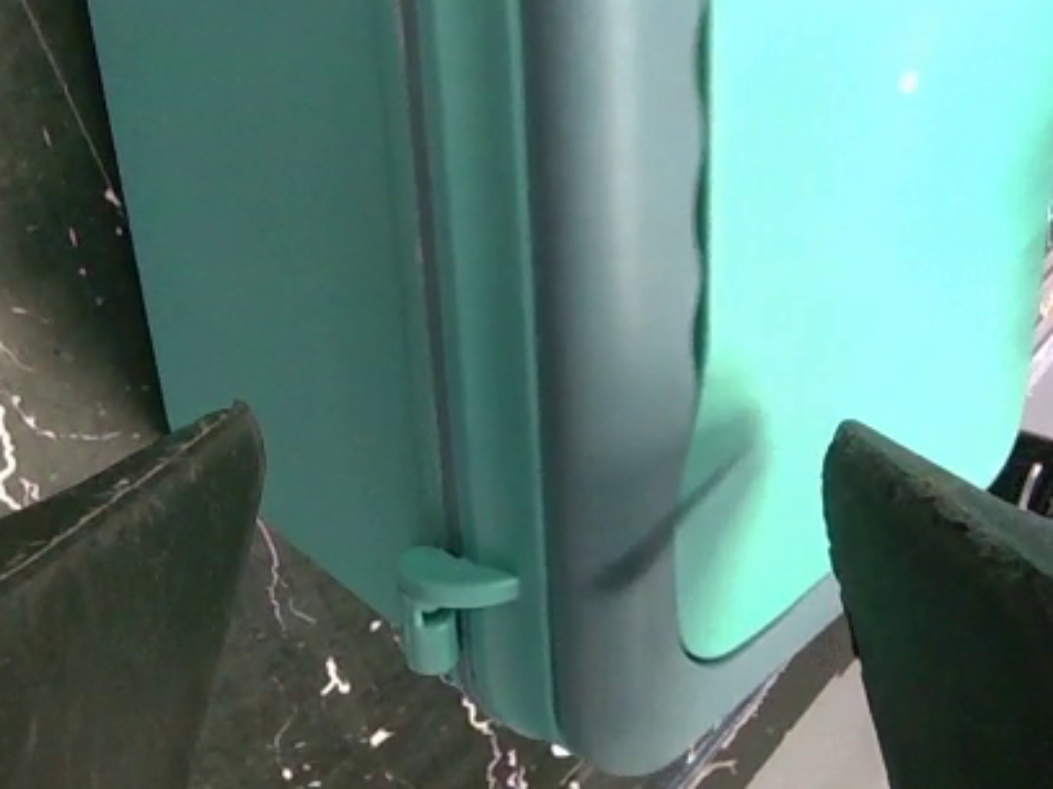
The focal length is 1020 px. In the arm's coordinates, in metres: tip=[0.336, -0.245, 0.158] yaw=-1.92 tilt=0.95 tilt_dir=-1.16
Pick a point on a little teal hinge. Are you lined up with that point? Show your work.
Little teal hinge: at (443, 585)
Where the gripper would land if lowered vertically: (535, 435)
Gap right in the picture ~ -0.013 m
Gap up in the picture ~ -0.022 m
Picture right, in the arm's axes = (cos(yaw), sin(yaw)) = (cos(-1.92), sin(-1.92)) = (-0.342, -0.940)
Picture up, in the arm's axes = (-sin(yaw), cos(yaw)) = (0.940, -0.342)
Move = gap right * picture right + gap up * picture up = -0.013 * (-0.342, -0.940) + (-0.022) * (0.940, -0.342) = (-0.016, 0.020) m
New position = tip + move = (0.336, -0.245) + (-0.016, 0.020) = (0.320, -0.225) m
Distance to move = sqrt((-0.016)**2 + 0.020**2) = 0.026 m
Lined up (within 0.02 m)? 0.026 >= 0.02, so no
